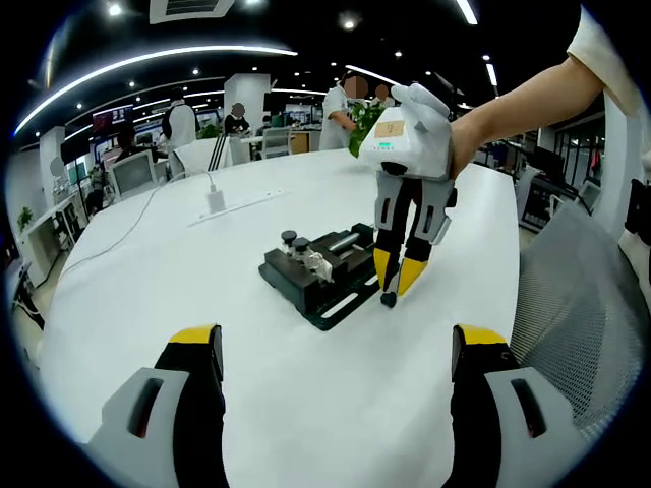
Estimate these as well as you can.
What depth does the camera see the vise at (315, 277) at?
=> It's 206 mm away.
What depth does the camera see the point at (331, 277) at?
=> It's 224 mm away.
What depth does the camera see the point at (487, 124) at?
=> It's 165 mm away.
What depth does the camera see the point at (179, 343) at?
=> It's 70 mm away.
